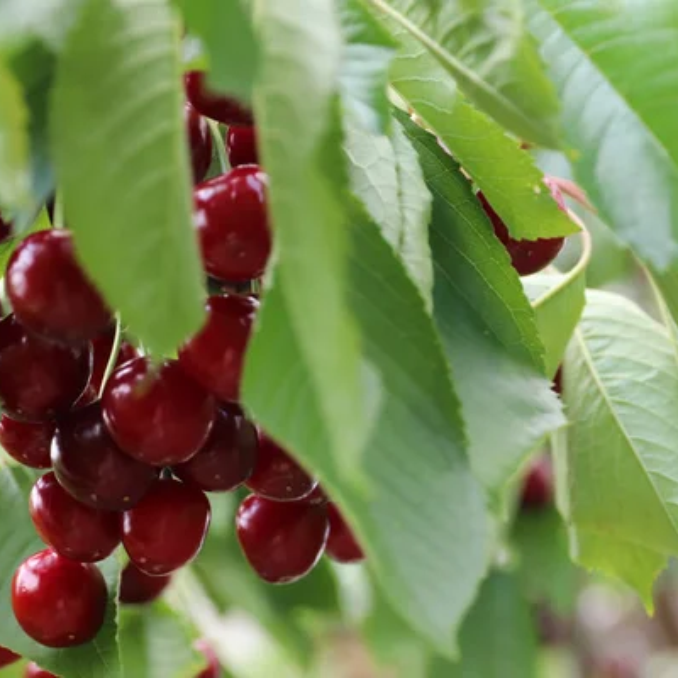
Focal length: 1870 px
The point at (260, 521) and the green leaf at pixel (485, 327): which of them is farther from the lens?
The point at (260, 521).

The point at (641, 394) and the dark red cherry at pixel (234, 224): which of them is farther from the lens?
The point at (641, 394).

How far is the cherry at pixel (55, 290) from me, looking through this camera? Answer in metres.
0.399 m.

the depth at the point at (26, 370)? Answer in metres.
0.437 m.

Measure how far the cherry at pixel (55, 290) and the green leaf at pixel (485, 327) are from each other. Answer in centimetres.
10.0 cm.

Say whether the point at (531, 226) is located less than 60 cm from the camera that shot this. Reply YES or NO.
YES.

